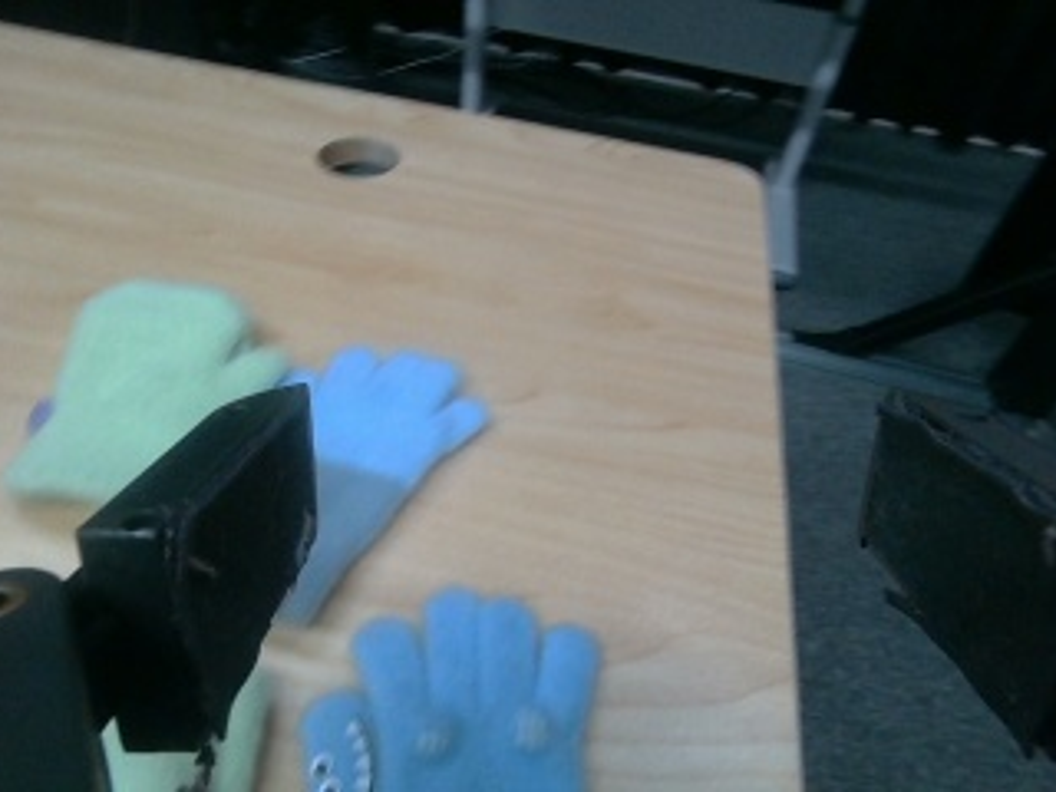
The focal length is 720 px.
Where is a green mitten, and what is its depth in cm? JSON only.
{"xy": [160, 361], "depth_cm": 27.8}
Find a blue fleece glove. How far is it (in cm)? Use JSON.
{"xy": [466, 721], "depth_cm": 20.8}
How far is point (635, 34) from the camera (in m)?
1.50
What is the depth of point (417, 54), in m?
1.99
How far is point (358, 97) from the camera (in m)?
0.50
